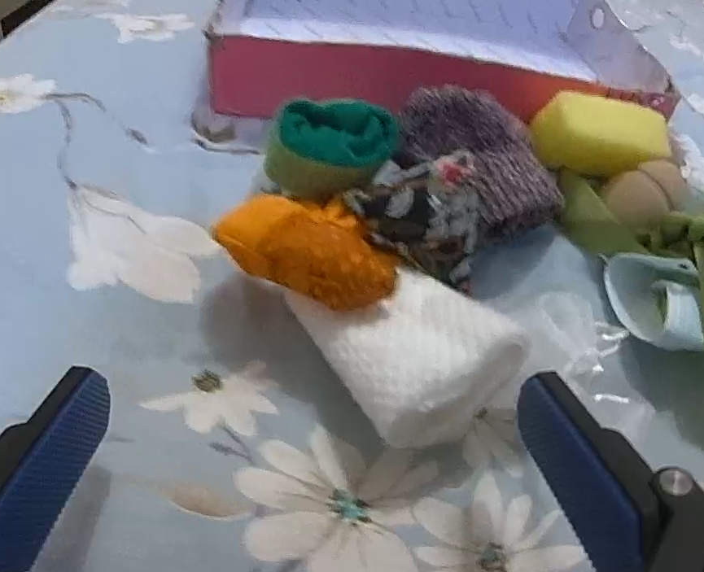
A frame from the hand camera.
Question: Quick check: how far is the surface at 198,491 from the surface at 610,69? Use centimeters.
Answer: Just about 37.9 centimeters.

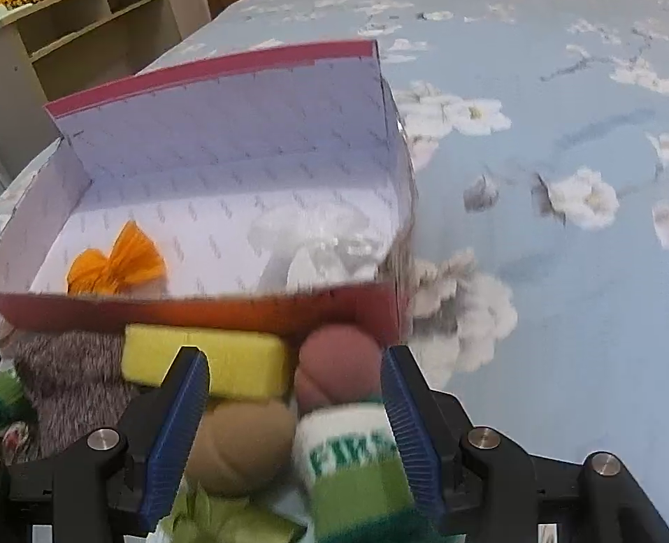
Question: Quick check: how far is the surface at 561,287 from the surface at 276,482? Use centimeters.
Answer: Just about 17.1 centimeters.

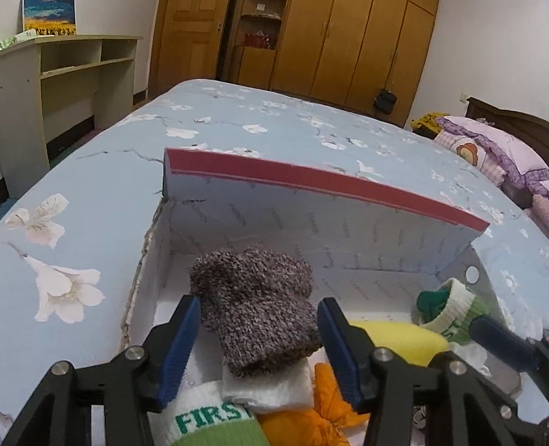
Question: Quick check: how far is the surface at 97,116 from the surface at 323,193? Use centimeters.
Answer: Just about 215.6 centimeters.

